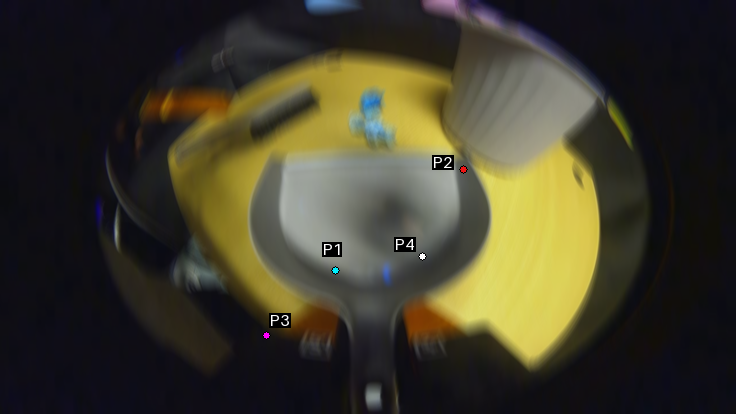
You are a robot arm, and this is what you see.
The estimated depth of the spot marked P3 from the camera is 6.2 cm.
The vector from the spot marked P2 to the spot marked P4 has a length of 11.2 cm.
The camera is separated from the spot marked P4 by 16.3 cm.
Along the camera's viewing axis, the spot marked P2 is 17.3 cm out.
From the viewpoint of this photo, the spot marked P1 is 16.0 cm away.
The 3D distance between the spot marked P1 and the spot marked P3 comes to 10.1 cm.
